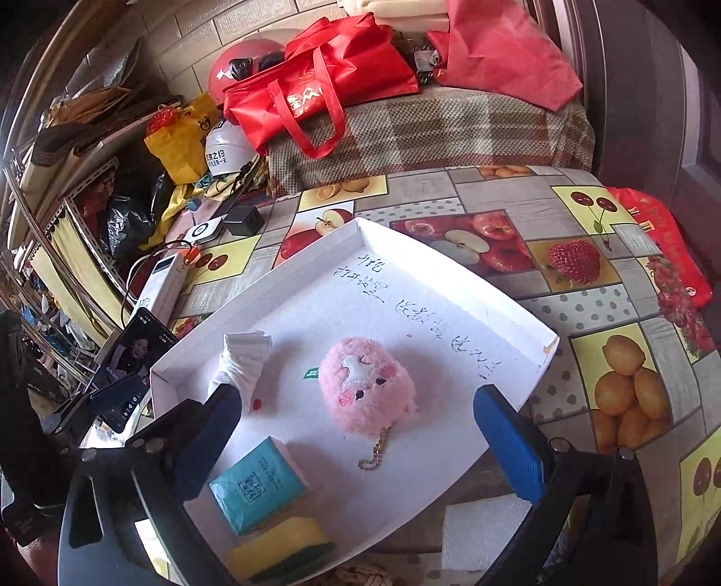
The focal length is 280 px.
Is pixel (289, 395) nearer to the point the photo was taken from than the pink plush toy at pixel (365, 387)?
=> No.
Is it pixel (561, 248) or pixel (302, 75) that's farther from the camera?
=> Pixel (302, 75).
Camera distance of pixel (316, 195)? Answer in millimetres.
=> Roughly 462 millimeters.
Which is the far one, pixel (280, 520) or pixel (182, 389)?
=> Pixel (182, 389).
What depth does the camera see pixel (562, 284) at? Answer in millimetres.
=> Roughly 228 millimeters.
